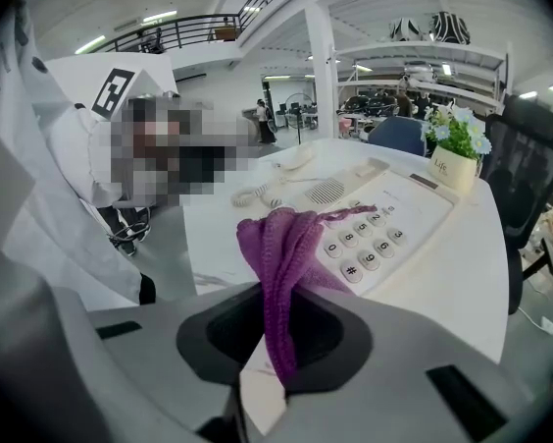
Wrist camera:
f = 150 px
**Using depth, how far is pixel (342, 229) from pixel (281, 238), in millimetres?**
78 millimetres

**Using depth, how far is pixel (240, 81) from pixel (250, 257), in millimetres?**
5515 millimetres

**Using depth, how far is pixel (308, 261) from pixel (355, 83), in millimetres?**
2209 millimetres

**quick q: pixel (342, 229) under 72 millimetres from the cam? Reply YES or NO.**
NO

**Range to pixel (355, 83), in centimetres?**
120.5 centimetres

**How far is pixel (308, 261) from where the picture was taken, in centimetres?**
10.0 centimetres

